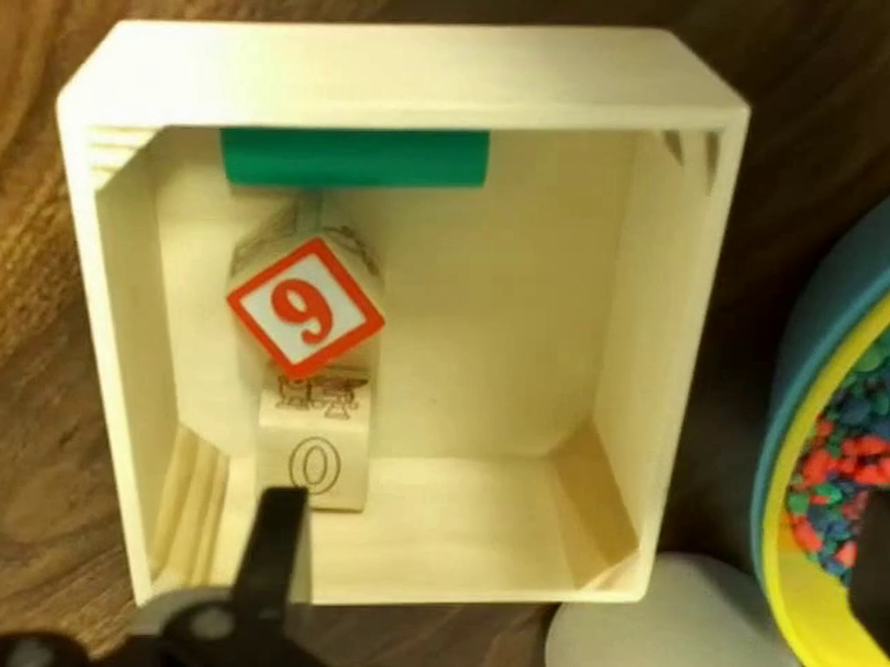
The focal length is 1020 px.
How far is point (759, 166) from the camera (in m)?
0.269
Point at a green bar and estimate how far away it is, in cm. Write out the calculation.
Pixel: (352, 157)
Edge pixels: (223, 158), (487, 161)
Apparent size = √((487 − 223)² + (161 − 158)²) = 264 px
True size ≈ 6.1 cm
Depth = focal length × true size / apparent size = 1020 × 6.1 / 264 = 23.6 cm
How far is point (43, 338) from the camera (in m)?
0.289
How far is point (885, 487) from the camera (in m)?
0.149
